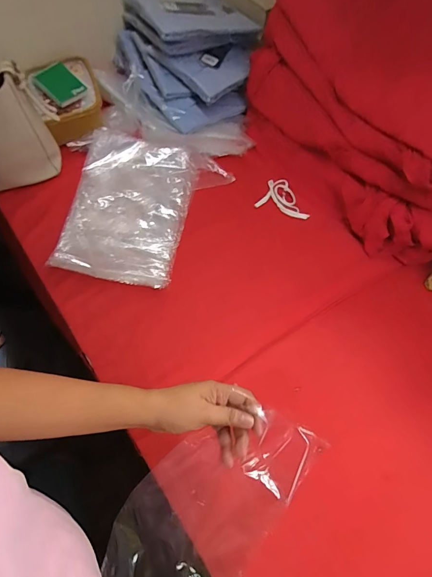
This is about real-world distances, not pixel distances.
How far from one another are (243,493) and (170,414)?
168mm

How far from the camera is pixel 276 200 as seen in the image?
0.855 meters

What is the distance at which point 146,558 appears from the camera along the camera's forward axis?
18.06 inches

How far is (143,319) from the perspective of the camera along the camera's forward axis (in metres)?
0.642

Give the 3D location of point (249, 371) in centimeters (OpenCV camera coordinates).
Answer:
(5.8, 15.7, 62.7)

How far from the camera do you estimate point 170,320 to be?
2.123 ft

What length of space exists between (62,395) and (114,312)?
0.286 meters

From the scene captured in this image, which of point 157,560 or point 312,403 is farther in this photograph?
point 312,403

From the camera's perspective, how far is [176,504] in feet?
1.465

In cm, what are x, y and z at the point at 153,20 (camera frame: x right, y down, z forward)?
(-16.5, -64.0, 91.9)

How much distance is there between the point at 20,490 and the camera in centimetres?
25.9

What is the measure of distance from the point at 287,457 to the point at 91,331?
0.401m

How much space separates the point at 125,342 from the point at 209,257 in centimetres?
24.9

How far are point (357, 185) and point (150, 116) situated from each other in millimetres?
508

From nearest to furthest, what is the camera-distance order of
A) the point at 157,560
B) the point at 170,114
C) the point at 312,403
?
1. the point at 157,560
2. the point at 312,403
3. the point at 170,114

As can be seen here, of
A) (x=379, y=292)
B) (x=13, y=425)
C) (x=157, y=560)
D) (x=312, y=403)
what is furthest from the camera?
(x=379, y=292)

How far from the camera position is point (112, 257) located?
68.7 centimetres

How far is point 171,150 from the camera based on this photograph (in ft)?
2.838

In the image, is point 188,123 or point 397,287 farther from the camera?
point 188,123

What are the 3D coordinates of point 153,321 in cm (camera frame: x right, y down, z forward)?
(-12.3, 6.8, 64.3)

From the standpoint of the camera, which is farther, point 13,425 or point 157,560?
point 157,560

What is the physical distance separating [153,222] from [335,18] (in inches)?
20.78

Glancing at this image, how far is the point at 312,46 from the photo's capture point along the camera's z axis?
80.2 centimetres
